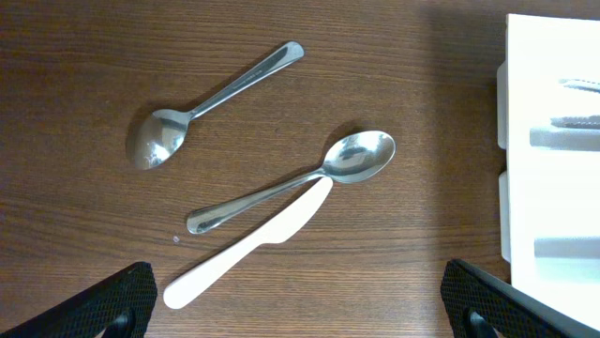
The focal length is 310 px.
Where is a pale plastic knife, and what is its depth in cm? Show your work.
Location: (276, 231)
Edge pixels: (166, 304), (328, 192)
Apparent size = √((328 - 166)² + (304 - 192)²) = 197 px
True size ≈ 17.1 cm
Distance from the camera = focal length · true size / apparent size = 310 · 17.1 / 197 = 26.9 cm
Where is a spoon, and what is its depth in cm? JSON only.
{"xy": [359, 155], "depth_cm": 27.8}
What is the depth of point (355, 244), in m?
0.274
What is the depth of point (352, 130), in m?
0.285
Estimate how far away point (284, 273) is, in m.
0.269
